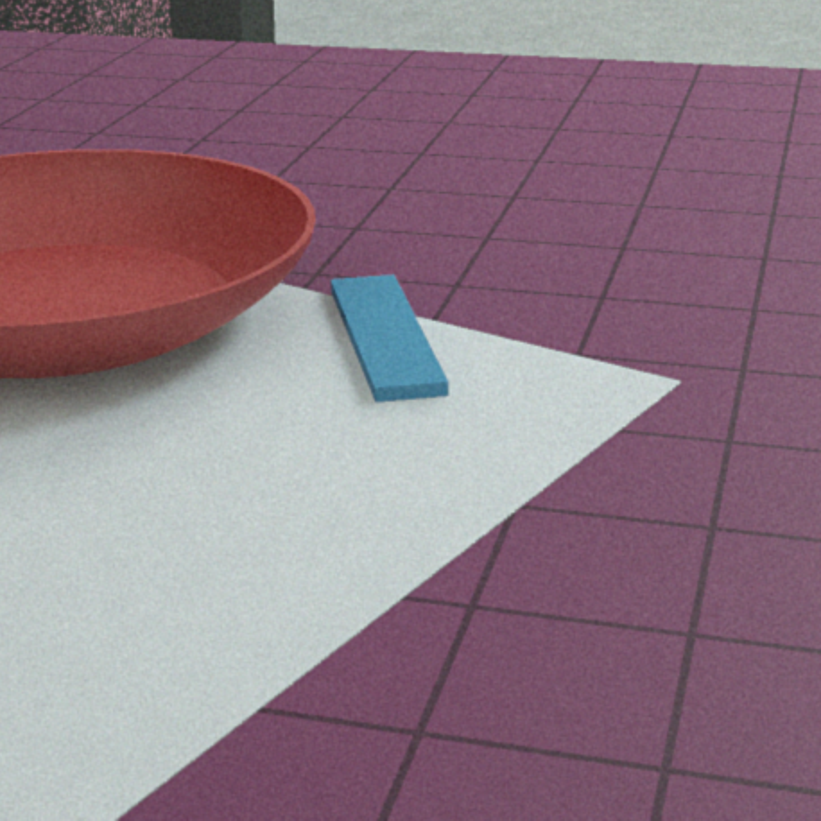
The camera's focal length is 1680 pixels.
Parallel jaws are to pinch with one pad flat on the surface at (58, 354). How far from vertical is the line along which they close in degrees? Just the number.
45
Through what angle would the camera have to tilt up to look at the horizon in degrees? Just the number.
25
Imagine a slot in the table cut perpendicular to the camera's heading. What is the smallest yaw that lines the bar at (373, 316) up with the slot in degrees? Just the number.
79
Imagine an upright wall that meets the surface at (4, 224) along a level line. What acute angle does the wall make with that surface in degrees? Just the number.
54
